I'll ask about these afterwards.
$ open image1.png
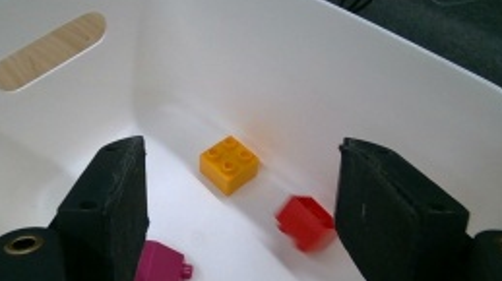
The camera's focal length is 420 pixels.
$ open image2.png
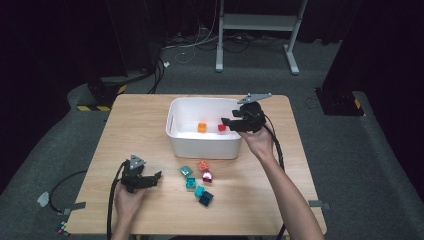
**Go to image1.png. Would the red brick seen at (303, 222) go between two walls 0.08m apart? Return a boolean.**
true

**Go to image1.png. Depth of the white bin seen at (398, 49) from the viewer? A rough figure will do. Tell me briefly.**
Roughly 0.19m from the viewpoint.

